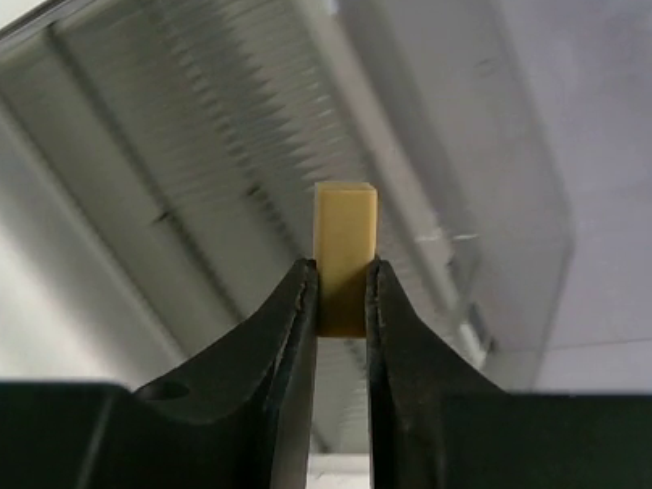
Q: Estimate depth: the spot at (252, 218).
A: Looks like 25.5 cm.
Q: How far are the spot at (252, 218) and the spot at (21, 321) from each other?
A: About 10.8 cm apart.
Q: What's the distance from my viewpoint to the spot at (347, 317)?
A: It's 13.8 cm away.
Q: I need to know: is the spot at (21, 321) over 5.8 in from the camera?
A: Yes.
